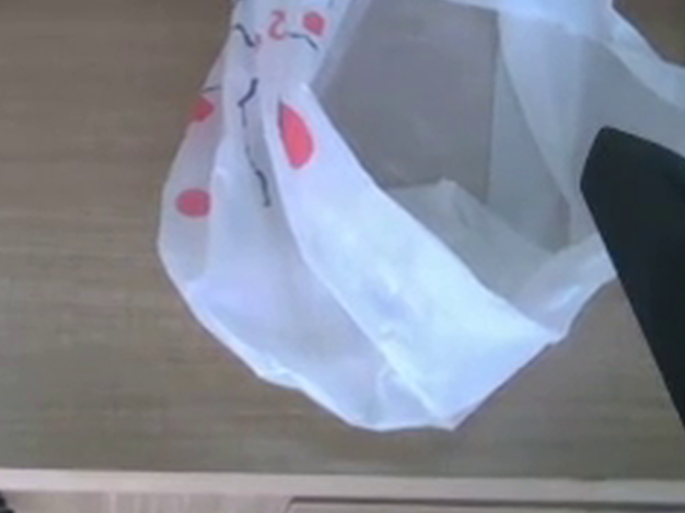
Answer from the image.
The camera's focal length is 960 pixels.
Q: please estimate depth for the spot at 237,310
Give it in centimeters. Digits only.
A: 40.5
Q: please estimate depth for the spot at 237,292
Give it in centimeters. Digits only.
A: 40.7
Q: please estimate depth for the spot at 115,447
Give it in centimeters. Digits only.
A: 40.7
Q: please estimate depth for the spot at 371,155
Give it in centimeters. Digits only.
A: 51.5
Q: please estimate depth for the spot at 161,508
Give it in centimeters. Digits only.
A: 50.7
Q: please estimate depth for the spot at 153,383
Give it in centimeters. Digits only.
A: 42.5
